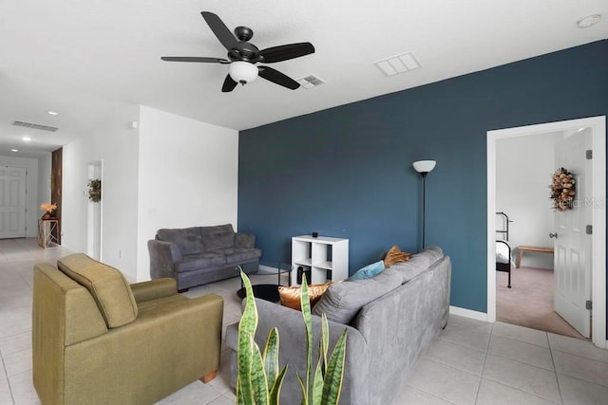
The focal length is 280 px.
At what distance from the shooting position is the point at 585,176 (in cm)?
261

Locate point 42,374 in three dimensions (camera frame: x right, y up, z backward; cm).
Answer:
(-143, -94, -154)

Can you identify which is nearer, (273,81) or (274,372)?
(274,372)

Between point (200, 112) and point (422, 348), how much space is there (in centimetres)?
431

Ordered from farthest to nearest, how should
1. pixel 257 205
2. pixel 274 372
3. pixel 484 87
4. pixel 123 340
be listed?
pixel 257 205 > pixel 484 87 > pixel 123 340 > pixel 274 372

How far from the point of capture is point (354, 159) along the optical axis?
4027mm

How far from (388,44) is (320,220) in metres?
2.59

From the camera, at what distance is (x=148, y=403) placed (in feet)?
5.11

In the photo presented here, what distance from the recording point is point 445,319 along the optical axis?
2.70 metres

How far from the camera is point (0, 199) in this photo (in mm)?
8227

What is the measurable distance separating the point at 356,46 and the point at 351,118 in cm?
151

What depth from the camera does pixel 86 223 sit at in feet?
19.1

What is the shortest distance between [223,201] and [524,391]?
15.8 ft

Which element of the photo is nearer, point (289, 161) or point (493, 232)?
point (493, 232)

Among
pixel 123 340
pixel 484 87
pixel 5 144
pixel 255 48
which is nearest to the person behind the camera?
pixel 123 340

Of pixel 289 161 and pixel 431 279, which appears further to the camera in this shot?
pixel 289 161

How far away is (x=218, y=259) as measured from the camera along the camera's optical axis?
4.06 meters

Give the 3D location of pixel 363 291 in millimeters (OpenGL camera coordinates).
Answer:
(321, -483, -1516)

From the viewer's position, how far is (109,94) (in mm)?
3760

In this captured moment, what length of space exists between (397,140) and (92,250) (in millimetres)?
6238

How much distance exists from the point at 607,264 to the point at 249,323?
3.21 metres

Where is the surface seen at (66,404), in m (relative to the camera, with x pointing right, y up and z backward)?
(-1.10, -0.93, -1.29)

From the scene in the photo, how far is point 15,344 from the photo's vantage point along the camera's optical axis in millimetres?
2355
